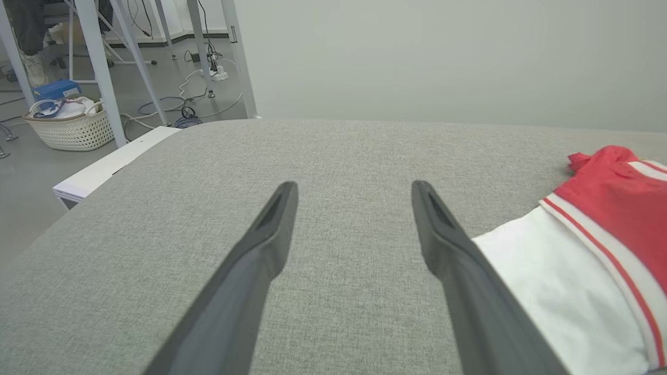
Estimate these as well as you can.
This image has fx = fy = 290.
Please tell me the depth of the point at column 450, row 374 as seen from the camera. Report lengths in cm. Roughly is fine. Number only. 16
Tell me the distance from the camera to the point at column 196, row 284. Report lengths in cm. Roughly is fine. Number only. 22
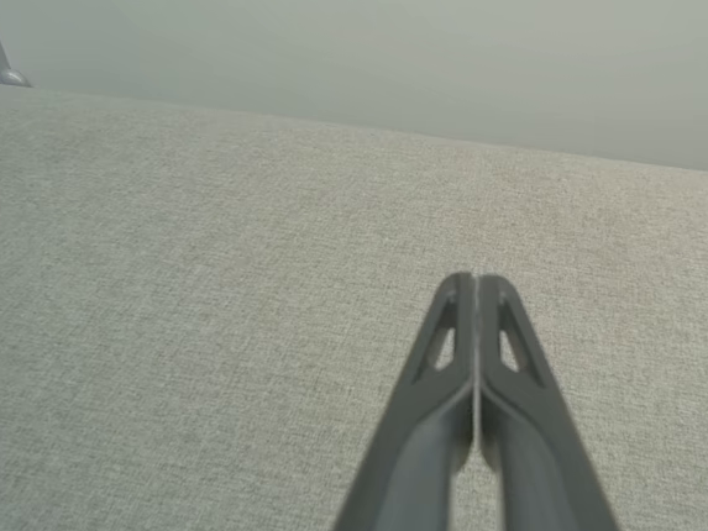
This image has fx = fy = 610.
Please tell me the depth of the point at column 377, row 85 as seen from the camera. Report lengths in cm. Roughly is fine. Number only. 69
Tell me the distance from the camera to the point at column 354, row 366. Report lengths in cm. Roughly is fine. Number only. 28
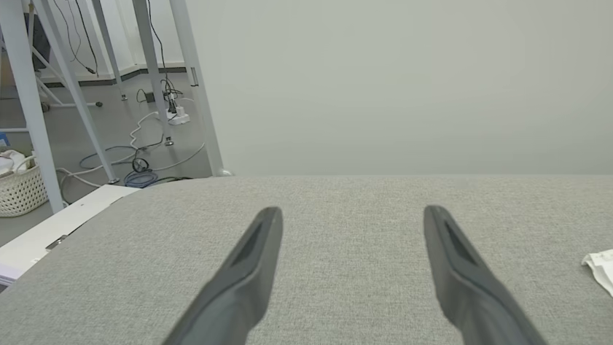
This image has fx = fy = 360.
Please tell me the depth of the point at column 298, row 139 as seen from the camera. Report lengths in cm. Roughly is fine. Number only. 72
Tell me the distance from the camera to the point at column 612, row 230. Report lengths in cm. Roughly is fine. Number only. 29
